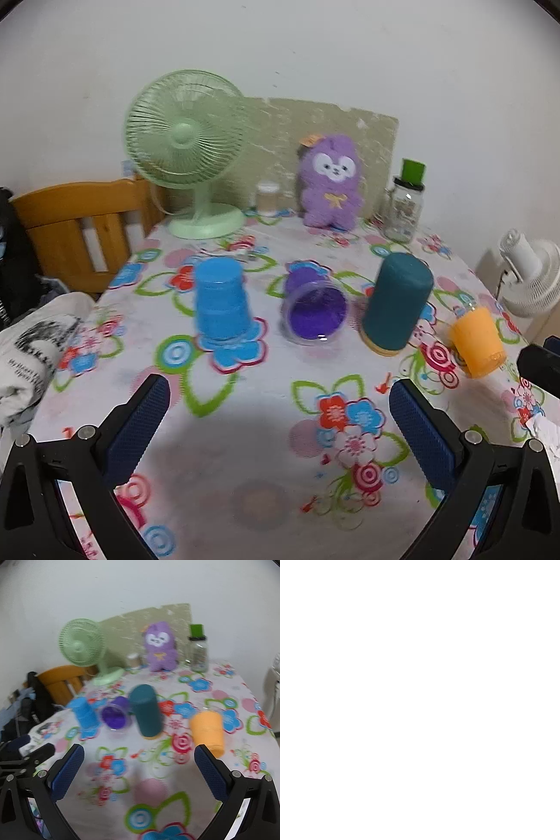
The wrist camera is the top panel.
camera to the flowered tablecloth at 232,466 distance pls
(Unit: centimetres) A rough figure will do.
18 centimetres
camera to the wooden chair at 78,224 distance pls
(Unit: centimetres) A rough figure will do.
61 centimetres
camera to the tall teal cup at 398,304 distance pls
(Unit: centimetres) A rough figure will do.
25 centimetres
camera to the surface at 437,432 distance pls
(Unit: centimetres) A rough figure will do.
7 centimetres
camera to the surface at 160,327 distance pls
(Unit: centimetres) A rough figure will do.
31 centimetres
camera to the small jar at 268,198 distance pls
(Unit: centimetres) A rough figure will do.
60 centimetres
